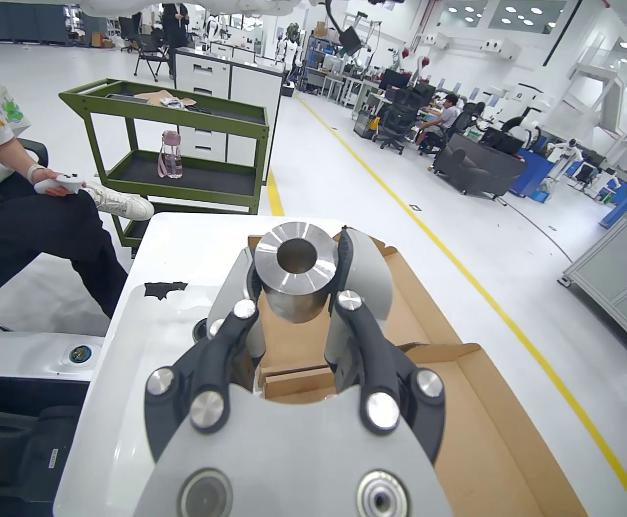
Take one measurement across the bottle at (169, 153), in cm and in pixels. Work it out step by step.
Physical size ≈ 21.1 cm
Opposite edges: (169, 130), (169, 177)
Apparent size = 177 - 130 = 47 px
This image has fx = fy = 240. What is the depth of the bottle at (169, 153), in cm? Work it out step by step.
Depth = focal length × physical size / apparent size = 240 × 21.1 / 47 = 107.7 cm
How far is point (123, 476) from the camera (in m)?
0.270
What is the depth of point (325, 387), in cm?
40.3
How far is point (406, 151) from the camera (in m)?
3.803
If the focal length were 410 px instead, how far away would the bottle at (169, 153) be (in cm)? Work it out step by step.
Depth = focal length × physical size / apparent size = 410 × 21.1 / 47 = 184.1 cm
